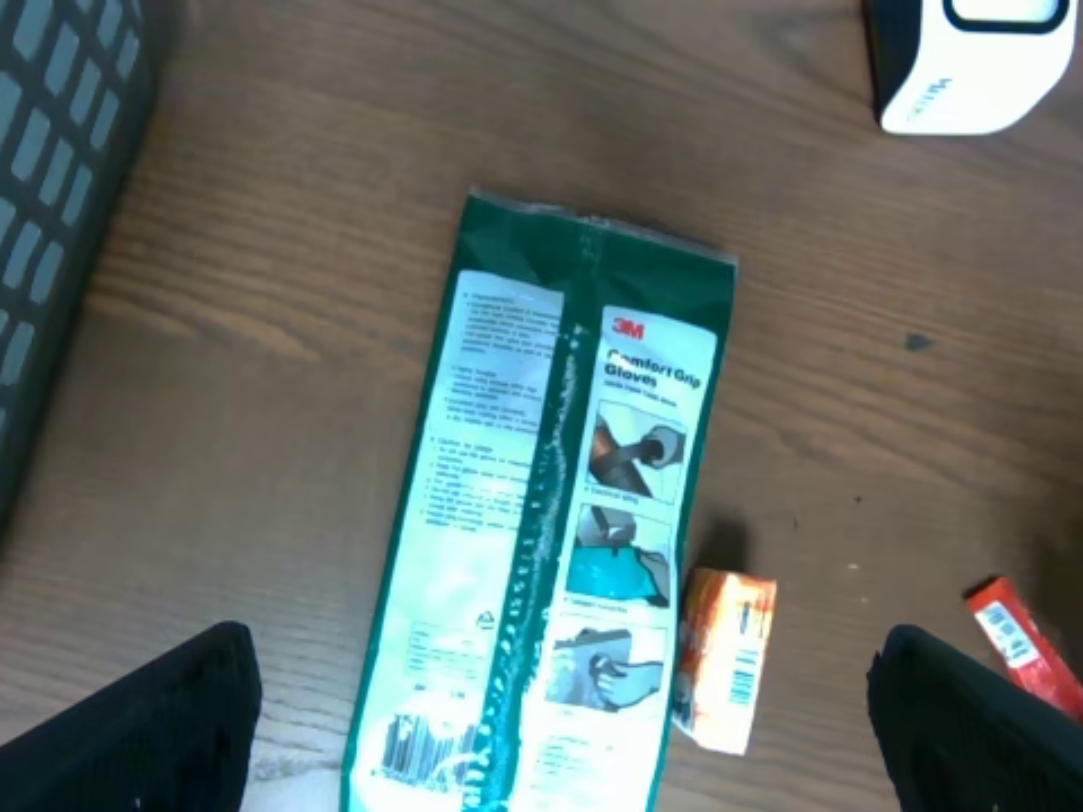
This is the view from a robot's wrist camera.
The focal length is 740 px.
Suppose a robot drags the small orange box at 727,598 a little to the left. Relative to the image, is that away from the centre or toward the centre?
toward the centre
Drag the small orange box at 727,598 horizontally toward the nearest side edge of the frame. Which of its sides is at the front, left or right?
right
